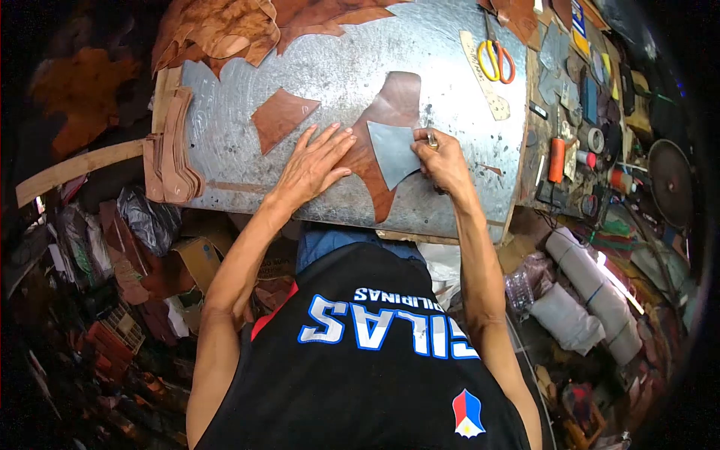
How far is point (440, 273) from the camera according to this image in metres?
0.907

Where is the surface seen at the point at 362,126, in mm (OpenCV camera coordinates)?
(16, -175, 380)

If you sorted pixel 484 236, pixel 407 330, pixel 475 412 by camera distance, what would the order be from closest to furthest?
pixel 475 412, pixel 407 330, pixel 484 236

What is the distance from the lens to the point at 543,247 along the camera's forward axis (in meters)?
1.456

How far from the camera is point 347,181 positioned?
42.1 centimetres

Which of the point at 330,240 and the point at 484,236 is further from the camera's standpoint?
the point at 330,240

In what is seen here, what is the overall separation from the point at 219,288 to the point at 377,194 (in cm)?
32.2

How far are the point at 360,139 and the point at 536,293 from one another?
1.757 m

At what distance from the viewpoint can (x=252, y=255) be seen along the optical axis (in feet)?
1.089

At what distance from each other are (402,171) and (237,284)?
337 millimetres

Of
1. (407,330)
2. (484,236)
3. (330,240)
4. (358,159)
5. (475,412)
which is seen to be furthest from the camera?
(330,240)

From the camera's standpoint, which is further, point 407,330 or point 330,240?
point 330,240

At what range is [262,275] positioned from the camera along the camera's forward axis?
1.178 metres

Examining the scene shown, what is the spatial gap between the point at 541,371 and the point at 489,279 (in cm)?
143.9

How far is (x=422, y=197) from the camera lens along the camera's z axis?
0.433m

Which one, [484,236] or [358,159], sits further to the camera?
[358,159]

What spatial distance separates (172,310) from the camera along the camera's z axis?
3.673ft

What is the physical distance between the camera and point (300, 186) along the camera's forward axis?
35.1 centimetres

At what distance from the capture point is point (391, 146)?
1.254 ft

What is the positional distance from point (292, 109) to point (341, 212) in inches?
8.35

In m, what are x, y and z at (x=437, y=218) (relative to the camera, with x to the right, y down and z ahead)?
(0.169, -0.015, 0.445)

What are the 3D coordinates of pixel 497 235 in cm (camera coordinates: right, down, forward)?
(32.9, 2.3, 45.4)

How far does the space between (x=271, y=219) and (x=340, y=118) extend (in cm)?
20.9
